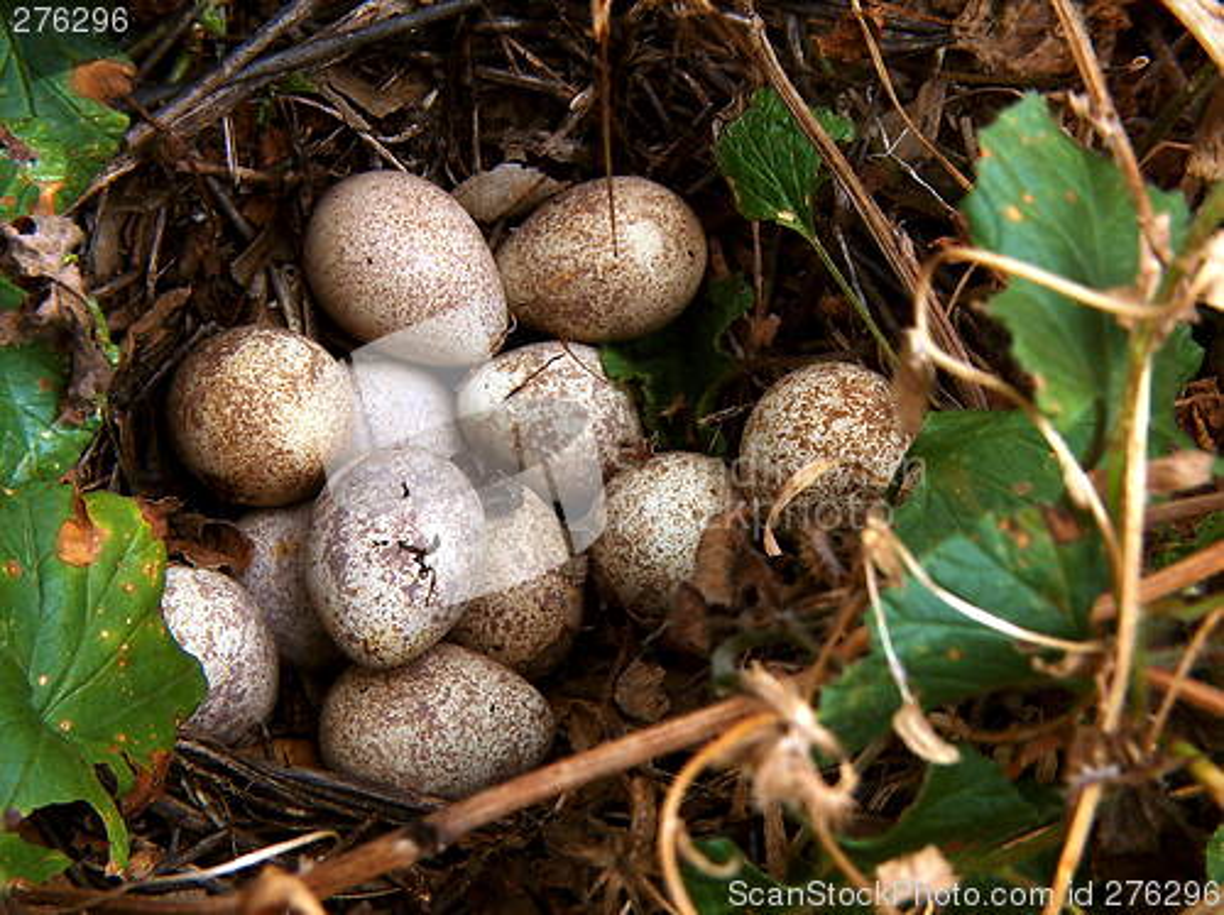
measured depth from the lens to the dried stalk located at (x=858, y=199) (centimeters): 23.9
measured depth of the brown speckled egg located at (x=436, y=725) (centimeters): 23.7
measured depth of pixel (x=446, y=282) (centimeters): 26.8
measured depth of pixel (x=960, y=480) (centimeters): 20.6
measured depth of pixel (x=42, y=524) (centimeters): 21.3
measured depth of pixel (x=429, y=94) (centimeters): 28.0
